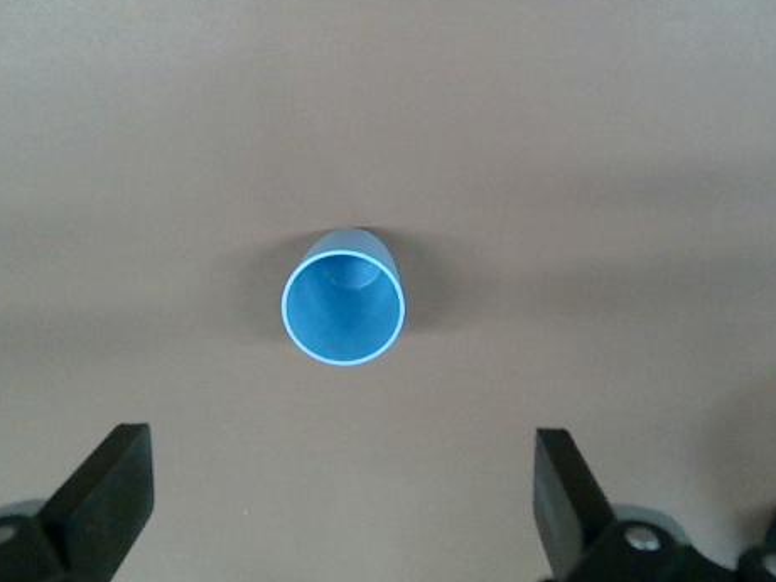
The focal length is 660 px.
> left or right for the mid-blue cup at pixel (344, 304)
left
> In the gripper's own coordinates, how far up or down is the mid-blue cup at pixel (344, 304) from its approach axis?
down 54 mm
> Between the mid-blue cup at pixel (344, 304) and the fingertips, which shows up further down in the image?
the fingertips
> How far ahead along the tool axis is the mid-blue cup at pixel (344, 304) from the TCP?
333 mm
